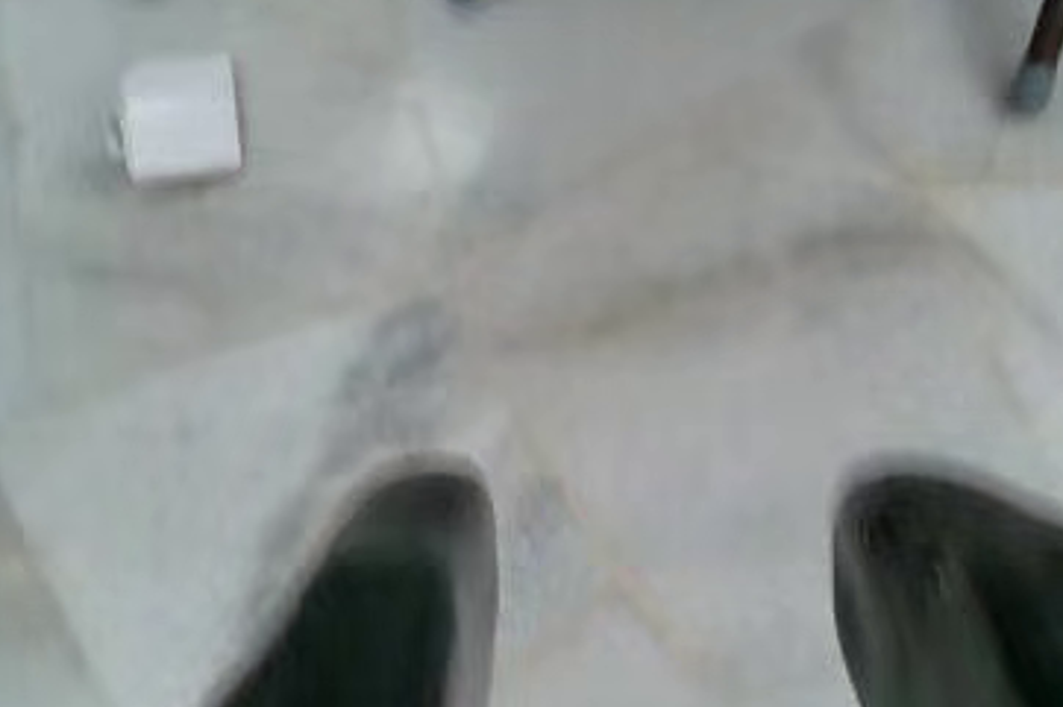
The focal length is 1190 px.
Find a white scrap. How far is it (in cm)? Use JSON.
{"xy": [180, 118], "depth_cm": 83.0}
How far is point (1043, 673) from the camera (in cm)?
6.6
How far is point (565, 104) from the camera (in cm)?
84.2
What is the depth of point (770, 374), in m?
0.735
